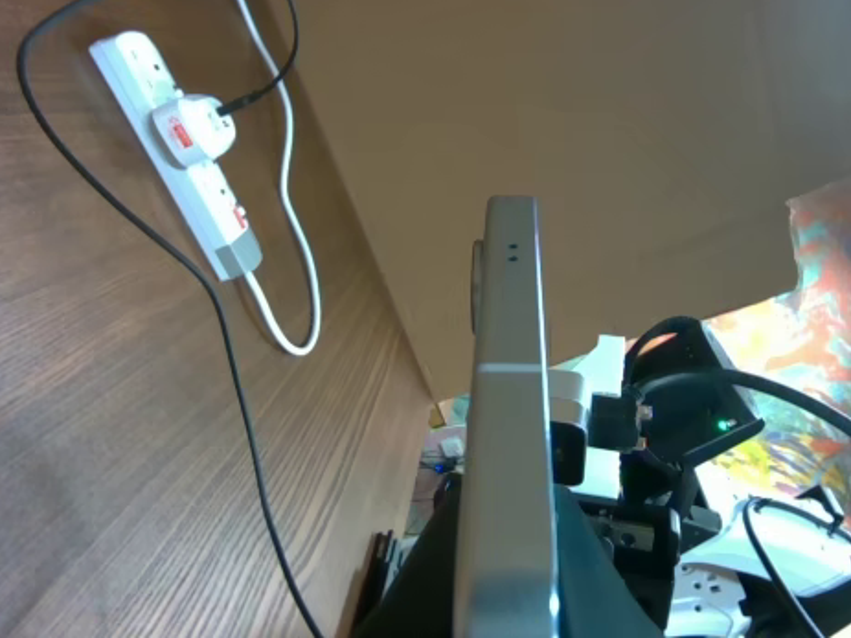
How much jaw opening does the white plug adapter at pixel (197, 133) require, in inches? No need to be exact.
2
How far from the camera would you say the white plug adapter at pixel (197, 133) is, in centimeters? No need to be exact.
45
